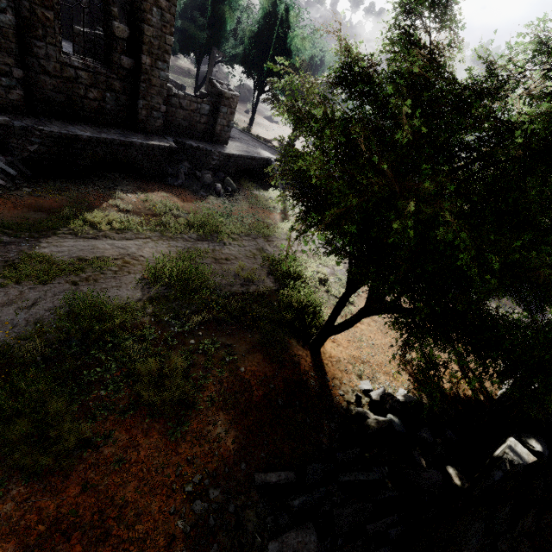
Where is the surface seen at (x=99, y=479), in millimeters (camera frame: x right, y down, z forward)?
(-2491, 2881, 3898)

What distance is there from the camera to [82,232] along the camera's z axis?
792cm

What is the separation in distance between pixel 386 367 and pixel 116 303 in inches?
299

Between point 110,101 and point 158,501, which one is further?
point 110,101

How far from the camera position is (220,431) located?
5055 millimetres

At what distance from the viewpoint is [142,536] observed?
3.62 m

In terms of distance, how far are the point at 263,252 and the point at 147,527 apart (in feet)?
29.0

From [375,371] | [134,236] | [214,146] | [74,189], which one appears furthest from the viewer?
[214,146]

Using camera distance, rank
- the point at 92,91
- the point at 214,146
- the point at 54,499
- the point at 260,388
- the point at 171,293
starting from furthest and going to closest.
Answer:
the point at 214,146, the point at 92,91, the point at 171,293, the point at 260,388, the point at 54,499

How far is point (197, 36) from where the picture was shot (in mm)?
27047

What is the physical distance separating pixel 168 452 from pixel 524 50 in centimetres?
723

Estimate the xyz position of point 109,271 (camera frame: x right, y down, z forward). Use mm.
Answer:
(-4279, -122, 7113)

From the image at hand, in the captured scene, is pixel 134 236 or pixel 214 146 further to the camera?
pixel 214 146

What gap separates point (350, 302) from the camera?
10703mm

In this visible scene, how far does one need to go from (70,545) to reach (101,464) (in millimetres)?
854

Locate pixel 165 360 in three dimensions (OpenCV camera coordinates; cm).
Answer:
(-232, 176, 579)

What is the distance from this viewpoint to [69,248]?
23.7 feet

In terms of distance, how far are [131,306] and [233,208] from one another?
851 centimetres

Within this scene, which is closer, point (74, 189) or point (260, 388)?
point (260, 388)

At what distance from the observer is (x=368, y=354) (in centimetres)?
855

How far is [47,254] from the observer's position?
6785 millimetres

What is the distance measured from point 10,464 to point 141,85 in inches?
545

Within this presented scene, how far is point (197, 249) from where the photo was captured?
9.61 metres
